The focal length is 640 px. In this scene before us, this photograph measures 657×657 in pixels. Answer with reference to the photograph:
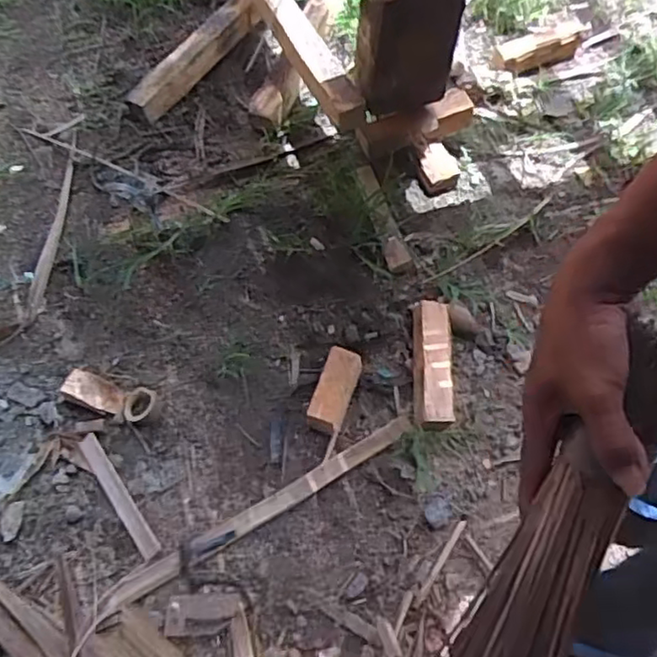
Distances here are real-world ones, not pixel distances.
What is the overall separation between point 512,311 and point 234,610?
0.577 metres

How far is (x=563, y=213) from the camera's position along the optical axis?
1.089 metres

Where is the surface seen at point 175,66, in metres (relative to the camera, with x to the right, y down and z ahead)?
(-0.288, -0.493, 1.212)

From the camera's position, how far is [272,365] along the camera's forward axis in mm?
941

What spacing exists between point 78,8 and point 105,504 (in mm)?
1051

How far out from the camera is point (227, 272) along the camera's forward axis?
1.035 meters

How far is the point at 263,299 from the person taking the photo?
1001 millimetres

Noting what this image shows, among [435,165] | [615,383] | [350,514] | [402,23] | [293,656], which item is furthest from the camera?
[435,165]

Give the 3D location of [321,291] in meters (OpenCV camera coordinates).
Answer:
(-0.011, -0.059, 1.010)

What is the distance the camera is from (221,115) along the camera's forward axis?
3.991 ft

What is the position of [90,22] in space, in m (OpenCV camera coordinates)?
(-0.489, -0.629, 1.321)

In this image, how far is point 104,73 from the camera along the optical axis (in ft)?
4.129

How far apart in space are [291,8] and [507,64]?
42.3 centimetres

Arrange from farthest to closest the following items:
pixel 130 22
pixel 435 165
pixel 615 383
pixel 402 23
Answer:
pixel 130 22
pixel 435 165
pixel 402 23
pixel 615 383

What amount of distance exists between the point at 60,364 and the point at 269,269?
346mm

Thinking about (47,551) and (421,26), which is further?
(421,26)

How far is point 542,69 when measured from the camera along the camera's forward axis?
1.259 metres

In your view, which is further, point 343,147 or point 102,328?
point 343,147

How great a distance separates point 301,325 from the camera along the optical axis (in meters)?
0.976

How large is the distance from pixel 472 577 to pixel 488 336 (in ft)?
1.122

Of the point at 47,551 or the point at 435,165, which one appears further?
the point at 435,165

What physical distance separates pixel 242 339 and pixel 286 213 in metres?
0.251

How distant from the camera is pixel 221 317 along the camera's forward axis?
0.984 meters
